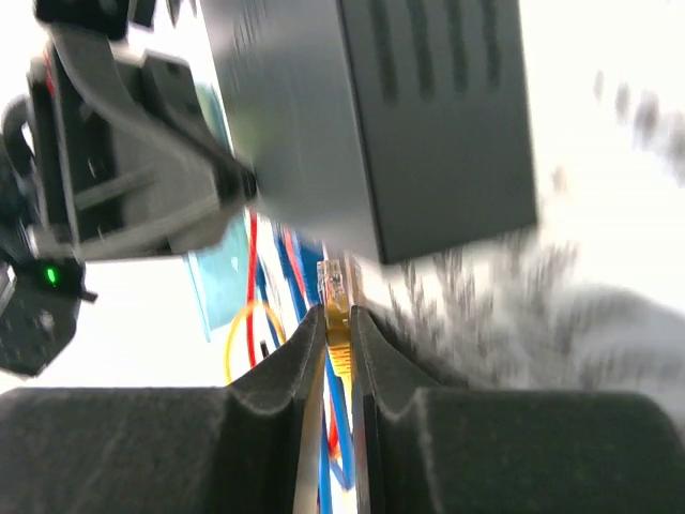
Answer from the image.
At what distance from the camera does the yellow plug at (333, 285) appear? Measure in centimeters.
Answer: 13.9
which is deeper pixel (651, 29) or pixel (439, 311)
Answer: pixel (439, 311)
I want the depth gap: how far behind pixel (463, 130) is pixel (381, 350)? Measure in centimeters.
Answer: 4.7
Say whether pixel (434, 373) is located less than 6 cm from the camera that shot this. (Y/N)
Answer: N.
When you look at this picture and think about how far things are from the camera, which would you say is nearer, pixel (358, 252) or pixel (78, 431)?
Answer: pixel (78, 431)
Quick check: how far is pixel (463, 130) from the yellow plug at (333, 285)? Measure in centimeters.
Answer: 9.1
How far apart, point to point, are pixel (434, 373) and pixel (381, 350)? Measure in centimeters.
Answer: 1.7
